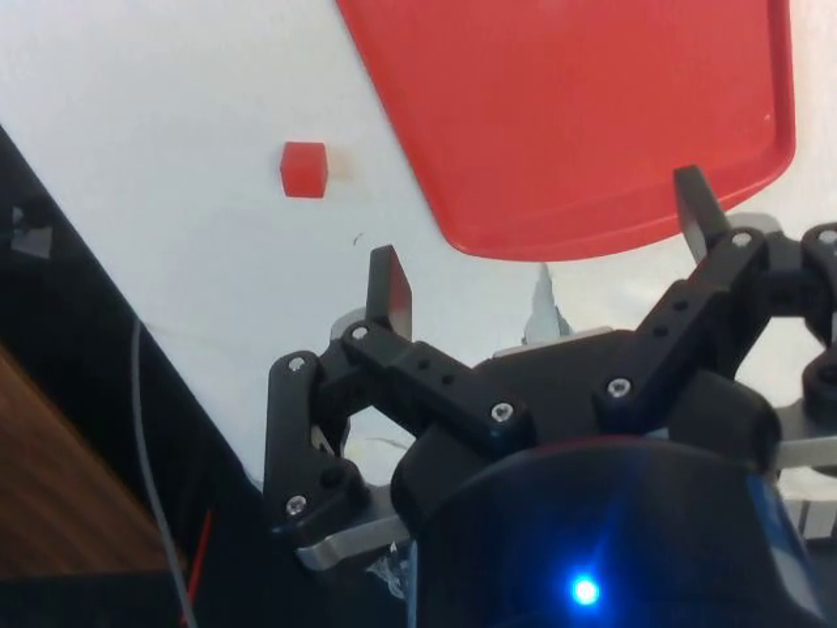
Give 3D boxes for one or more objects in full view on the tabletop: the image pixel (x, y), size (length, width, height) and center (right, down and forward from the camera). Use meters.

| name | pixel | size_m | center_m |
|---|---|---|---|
| small red cube | [304, 169] | [0.031, 0.026, 0.029] | [-0.082, -0.106, 0.583] |

